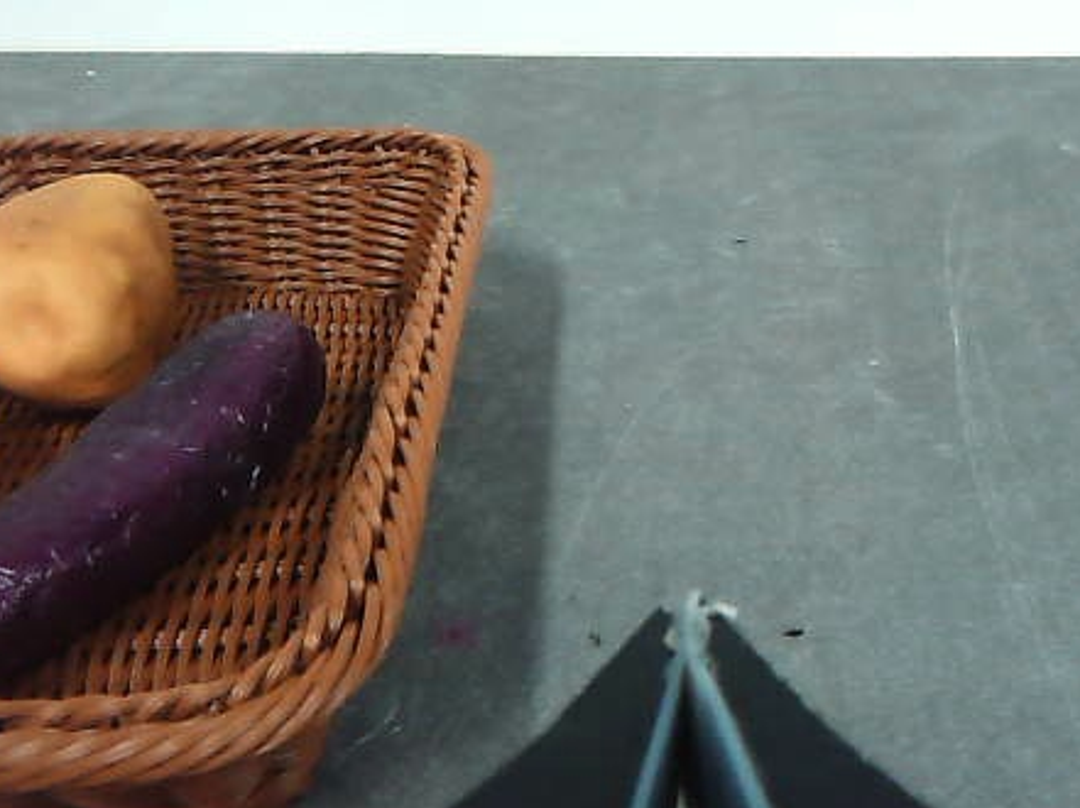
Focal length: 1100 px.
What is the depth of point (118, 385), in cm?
32.7
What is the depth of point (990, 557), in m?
0.322
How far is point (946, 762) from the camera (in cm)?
26.1
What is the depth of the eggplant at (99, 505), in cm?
26.1
